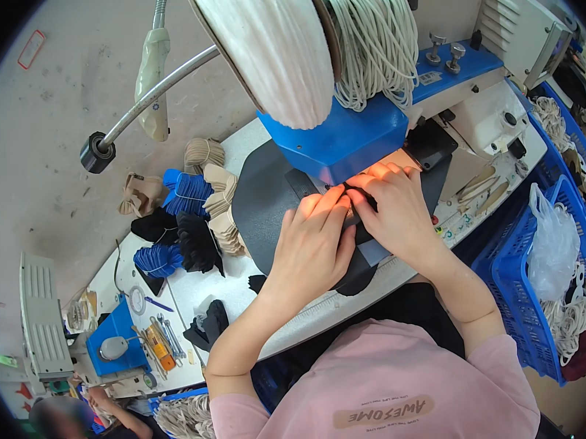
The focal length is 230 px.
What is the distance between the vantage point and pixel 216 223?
0.422 m

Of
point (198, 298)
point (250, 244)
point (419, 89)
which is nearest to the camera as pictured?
point (419, 89)

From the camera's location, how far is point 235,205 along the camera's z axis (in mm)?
312

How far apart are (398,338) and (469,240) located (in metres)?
0.599

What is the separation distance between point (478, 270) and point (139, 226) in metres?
1.017

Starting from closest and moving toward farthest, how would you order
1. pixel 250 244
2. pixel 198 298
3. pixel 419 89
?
1. pixel 419 89
2. pixel 250 244
3. pixel 198 298

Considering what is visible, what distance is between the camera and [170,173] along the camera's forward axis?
0.483 meters

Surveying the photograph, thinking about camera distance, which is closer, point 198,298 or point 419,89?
point 419,89

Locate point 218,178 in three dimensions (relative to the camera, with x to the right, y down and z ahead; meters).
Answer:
(-0.163, -0.091, 0.470)

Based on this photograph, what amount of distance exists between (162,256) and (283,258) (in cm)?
39.6

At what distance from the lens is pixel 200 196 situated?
0.498 metres

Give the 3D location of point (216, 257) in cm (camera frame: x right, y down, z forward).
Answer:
(-16.4, 8.0, 45.4)

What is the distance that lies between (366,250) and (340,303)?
0.669 feet

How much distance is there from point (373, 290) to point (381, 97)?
0.347 meters

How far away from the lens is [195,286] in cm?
50.8

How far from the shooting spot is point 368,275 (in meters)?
0.383

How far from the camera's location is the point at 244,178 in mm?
318

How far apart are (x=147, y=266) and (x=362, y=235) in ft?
1.617

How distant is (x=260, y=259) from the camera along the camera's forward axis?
0.284 metres

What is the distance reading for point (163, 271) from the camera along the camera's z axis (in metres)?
0.478

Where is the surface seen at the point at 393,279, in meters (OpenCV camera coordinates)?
(0.194, 0.115, 0.394)
